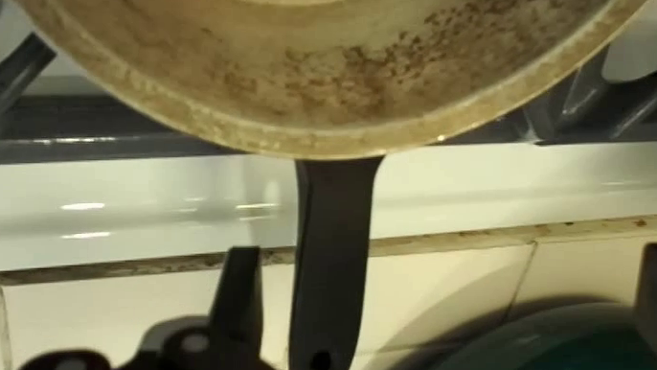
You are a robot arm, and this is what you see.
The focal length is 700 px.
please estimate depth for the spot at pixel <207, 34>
16.5 centimetres
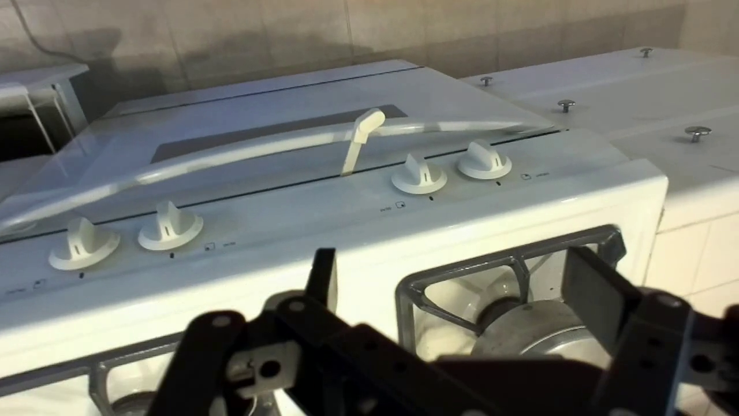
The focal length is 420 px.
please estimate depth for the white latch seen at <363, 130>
45.8 centimetres
